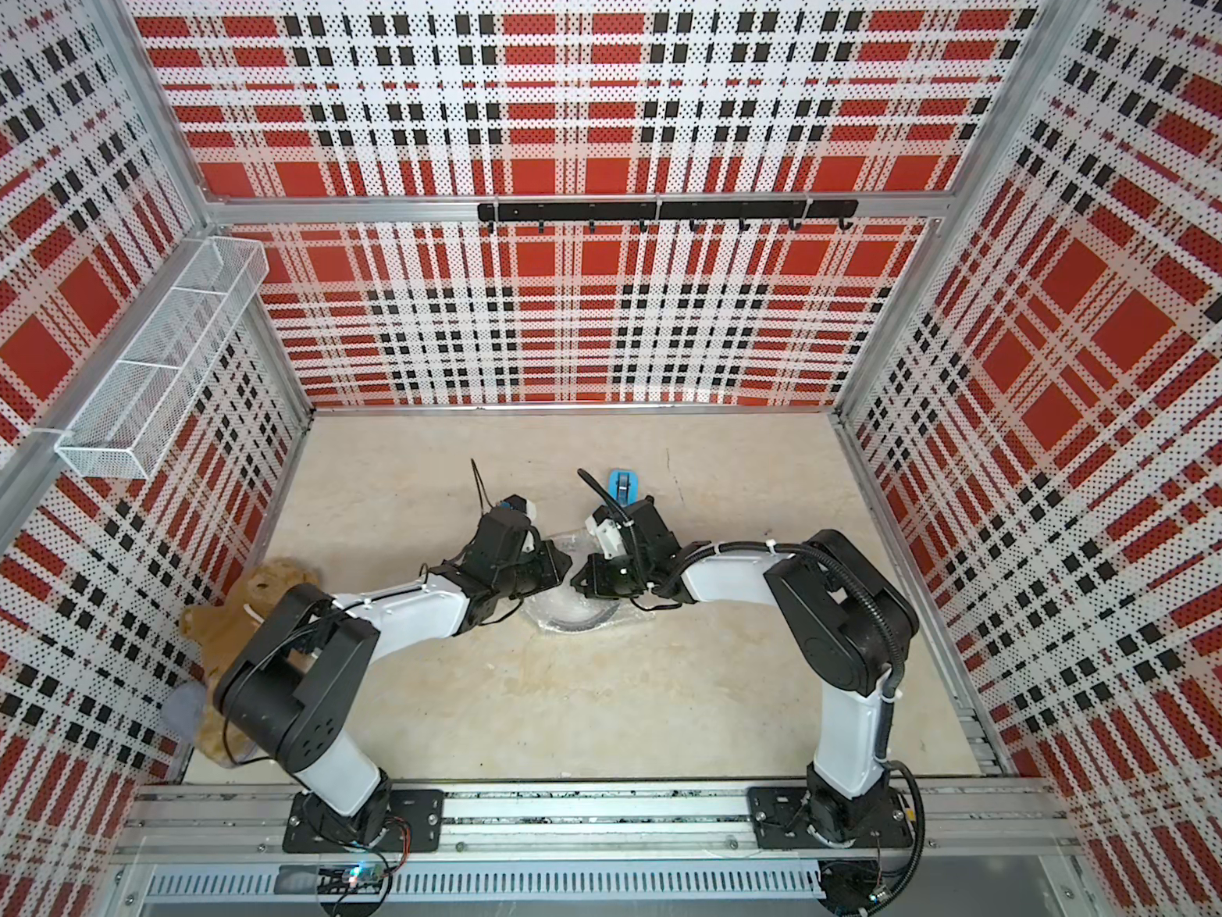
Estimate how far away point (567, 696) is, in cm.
85.4
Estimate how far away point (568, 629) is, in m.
0.895
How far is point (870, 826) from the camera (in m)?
0.690
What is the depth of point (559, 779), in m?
0.789
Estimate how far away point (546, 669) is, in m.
0.881
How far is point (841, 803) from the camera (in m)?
0.646
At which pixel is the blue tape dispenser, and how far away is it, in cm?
(623, 486), 104.6 cm
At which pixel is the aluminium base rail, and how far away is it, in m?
(568, 842), 0.746 m
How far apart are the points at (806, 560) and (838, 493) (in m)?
0.600
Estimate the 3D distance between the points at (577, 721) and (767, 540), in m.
0.425
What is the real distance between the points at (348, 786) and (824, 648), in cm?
50.4
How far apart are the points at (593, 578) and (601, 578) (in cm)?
1.6
